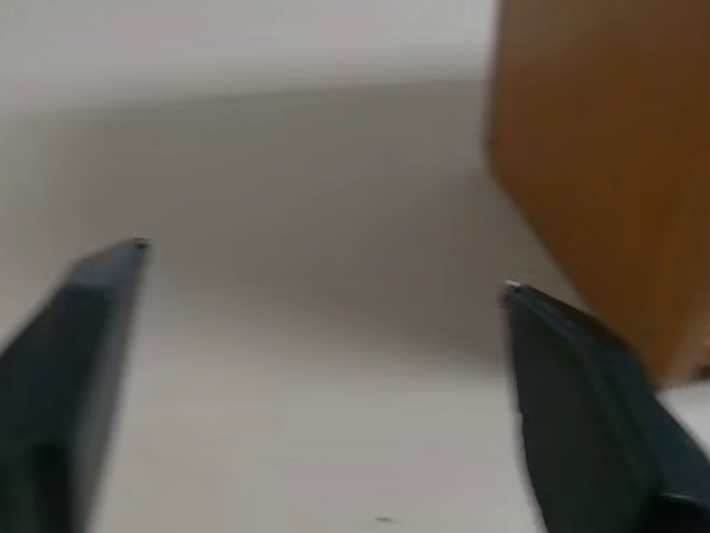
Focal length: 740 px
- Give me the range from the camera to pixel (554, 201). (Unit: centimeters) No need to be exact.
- 25 centimeters, roughly.
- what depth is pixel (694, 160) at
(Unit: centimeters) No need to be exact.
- About 18 centimeters from the camera.
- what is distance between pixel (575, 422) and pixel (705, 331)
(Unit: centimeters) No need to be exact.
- About 13 centimeters.
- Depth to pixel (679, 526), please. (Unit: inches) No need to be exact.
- Close to 3 inches.
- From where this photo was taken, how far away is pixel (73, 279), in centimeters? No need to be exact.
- That's 9 centimeters.
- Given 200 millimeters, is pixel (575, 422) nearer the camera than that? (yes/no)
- yes
